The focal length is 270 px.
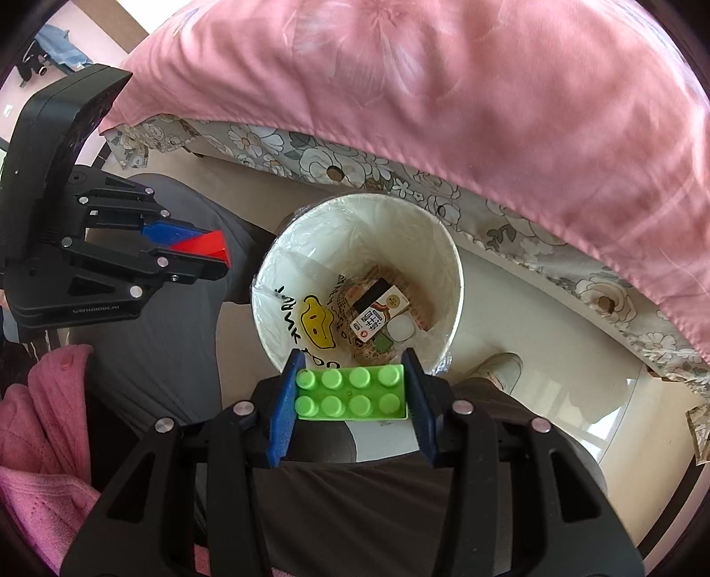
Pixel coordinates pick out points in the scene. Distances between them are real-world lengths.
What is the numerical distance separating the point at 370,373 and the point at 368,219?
0.984 feet

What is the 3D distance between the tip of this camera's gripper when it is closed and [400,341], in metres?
0.379

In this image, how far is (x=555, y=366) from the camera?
1.522ft

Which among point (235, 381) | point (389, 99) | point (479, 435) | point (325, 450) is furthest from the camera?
point (235, 381)

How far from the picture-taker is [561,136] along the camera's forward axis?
0.101m

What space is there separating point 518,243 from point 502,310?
13.34 inches

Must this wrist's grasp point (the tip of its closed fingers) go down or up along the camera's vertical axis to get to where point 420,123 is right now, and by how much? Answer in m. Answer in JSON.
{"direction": "up", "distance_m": 0.154}

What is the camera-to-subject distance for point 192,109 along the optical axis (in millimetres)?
261

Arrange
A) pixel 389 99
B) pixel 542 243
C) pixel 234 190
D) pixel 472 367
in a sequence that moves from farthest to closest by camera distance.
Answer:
pixel 234 190, pixel 472 367, pixel 542 243, pixel 389 99

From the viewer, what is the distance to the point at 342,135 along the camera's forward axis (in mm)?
213

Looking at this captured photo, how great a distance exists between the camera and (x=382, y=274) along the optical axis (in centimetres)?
55.4

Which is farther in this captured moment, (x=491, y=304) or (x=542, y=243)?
(x=491, y=304)

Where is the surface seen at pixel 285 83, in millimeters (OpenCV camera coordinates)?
(-56, -176, 177)

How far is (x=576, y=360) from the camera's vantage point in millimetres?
450

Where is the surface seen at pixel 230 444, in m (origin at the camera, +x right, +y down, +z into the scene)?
(-0.033, 0.042, 0.061)

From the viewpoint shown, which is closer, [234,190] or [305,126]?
[305,126]

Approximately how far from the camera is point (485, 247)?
0.290m

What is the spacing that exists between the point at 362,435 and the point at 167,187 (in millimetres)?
584

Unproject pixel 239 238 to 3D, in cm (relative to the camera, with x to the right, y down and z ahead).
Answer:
(-15.6, -7.2, 35.3)

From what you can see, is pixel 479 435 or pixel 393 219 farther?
pixel 393 219

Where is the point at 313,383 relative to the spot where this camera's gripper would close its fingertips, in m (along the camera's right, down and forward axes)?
(-0.016, -0.001, -0.028)

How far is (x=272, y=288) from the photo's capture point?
359 mm

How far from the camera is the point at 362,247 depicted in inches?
17.51

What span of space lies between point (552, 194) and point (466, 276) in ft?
1.403

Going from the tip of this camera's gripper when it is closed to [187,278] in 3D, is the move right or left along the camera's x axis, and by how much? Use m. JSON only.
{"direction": "left", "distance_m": 0.103}

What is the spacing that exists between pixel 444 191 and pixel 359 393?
8.84 inches

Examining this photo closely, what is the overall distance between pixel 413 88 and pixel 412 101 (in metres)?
0.011
